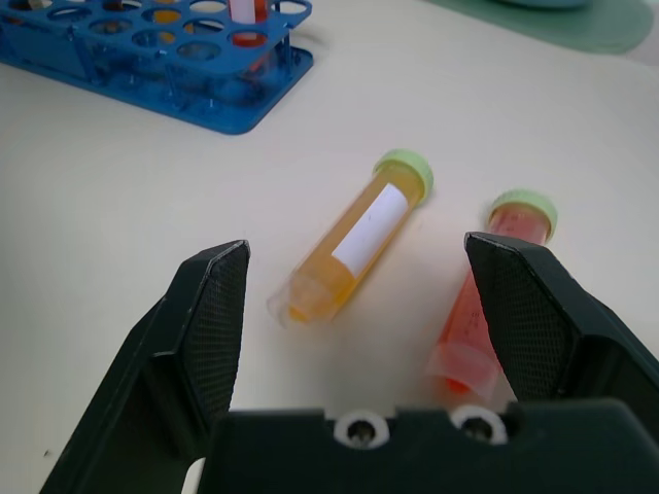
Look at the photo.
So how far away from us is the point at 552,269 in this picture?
0.073 m.

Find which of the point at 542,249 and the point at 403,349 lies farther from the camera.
The point at 403,349.

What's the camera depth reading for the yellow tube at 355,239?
0.180 m.

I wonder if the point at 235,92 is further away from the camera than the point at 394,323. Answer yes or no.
Yes.

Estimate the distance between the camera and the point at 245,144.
0.248 m.

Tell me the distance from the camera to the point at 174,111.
0.260 m.

